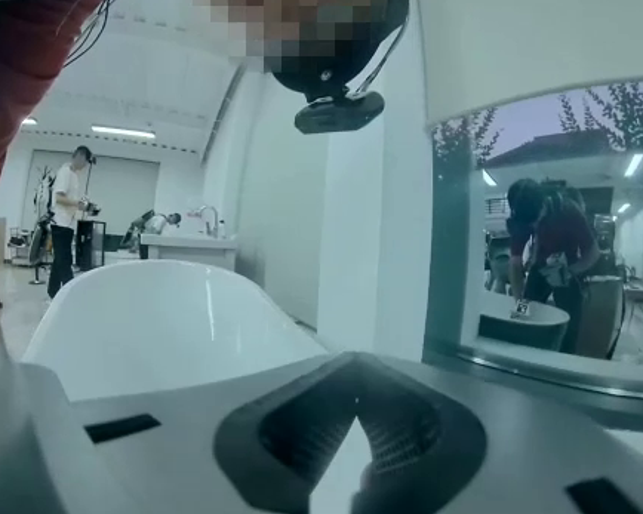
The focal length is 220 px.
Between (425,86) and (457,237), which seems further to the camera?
(457,237)

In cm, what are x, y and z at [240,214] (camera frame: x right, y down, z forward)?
(-68.7, -35.3, 186.8)

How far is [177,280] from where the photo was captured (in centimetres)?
82.4

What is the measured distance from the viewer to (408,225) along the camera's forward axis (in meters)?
0.458

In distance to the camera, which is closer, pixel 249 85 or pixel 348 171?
pixel 348 171

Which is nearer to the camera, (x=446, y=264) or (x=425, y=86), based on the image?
(x=425, y=86)

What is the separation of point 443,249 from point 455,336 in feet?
1.045

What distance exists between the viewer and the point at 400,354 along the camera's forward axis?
0.478 meters

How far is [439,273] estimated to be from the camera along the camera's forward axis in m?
0.720

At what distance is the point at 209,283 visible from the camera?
2.802 feet

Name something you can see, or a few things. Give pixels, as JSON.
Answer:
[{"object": "window", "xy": [588, 230]}]

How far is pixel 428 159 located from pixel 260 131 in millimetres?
1564

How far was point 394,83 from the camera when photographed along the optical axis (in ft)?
1.325

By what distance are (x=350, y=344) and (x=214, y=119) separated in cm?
369.3

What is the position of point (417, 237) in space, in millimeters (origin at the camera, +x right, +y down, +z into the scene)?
(219, -43, 482)

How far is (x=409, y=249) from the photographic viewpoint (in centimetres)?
46.8

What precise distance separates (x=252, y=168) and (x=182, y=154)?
11.679ft

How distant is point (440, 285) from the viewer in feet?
2.356
